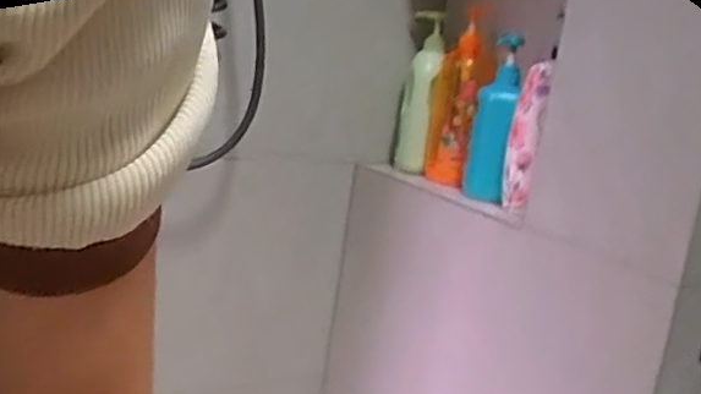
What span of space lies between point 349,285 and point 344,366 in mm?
132

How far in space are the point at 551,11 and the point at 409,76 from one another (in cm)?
27.9

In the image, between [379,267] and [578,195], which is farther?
[379,267]

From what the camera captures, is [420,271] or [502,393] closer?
[502,393]

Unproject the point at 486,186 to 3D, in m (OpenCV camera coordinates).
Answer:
(0.190, -0.015, 1.060)

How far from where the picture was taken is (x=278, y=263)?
51.78 inches

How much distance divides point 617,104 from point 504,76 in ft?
0.799

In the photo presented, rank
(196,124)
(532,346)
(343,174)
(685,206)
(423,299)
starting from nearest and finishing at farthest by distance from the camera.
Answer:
1. (196,124)
2. (685,206)
3. (532,346)
4. (423,299)
5. (343,174)

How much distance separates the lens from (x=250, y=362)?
1.330m

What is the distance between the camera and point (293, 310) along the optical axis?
51.08 inches

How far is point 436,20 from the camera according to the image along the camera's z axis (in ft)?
3.896

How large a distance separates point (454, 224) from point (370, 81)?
0.293 meters

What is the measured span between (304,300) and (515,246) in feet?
1.393

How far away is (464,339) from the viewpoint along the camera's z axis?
108.1 cm

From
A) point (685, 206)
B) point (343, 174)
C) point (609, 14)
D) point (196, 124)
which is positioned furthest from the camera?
point (343, 174)

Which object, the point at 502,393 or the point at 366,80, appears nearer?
the point at 502,393

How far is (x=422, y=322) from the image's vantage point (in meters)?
1.142

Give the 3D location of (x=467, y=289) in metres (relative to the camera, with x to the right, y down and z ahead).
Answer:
(0.167, 0.132, 1.082)

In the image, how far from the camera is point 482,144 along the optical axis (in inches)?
41.96

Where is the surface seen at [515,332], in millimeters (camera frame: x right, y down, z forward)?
(220, 180, 1011)

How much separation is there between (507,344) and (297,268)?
41.8 centimetres

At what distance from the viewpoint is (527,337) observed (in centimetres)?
99.1

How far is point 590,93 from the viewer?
33.21 inches
